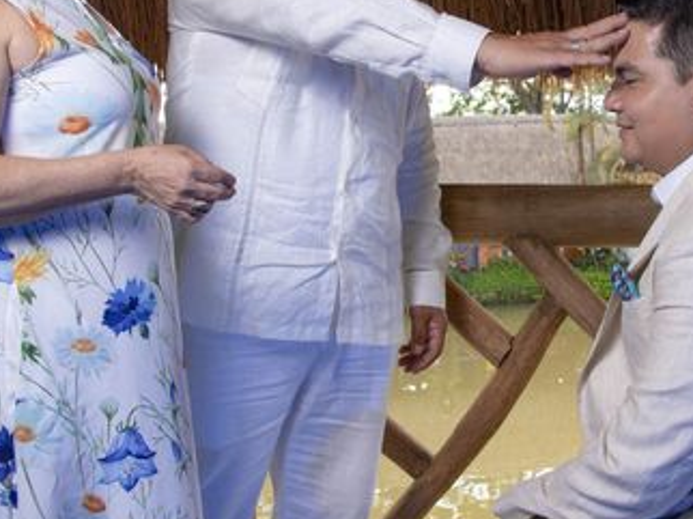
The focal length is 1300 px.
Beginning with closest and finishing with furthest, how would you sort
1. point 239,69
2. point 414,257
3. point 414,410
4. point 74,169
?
point 74,169 → point 239,69 → point 414,257 → point 414,410

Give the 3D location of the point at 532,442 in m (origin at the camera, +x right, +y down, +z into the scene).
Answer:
(1.02, 1.00, 7.11)

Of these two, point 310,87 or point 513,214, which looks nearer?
point 310,87

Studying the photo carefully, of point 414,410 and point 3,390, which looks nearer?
point 3,390

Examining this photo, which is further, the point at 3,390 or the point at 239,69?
the point at 239,69

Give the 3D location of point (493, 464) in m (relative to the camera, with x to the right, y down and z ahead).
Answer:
(0.79, 1.10, 7.03)

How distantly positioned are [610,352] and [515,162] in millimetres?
8692

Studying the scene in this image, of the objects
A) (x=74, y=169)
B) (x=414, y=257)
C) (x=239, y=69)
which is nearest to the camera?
(x=74, y=169)

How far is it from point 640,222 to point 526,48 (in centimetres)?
59

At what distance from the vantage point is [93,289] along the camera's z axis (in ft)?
4.50

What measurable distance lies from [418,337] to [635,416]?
2.51 ft

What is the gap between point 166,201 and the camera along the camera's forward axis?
1.30 meters

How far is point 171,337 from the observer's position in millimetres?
1435

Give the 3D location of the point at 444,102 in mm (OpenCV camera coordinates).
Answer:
(1205, -1933, 15927)

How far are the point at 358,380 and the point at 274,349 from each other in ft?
0.49

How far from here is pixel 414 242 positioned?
6.72ft

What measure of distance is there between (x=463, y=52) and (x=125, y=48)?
0.39 meters

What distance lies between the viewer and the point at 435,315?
205 cm

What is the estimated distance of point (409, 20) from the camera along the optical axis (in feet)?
5.06

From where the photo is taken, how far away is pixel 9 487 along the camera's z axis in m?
1.33

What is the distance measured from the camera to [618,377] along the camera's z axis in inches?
58.5

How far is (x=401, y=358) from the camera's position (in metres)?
2.04

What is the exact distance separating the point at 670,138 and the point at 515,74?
0.68 ft
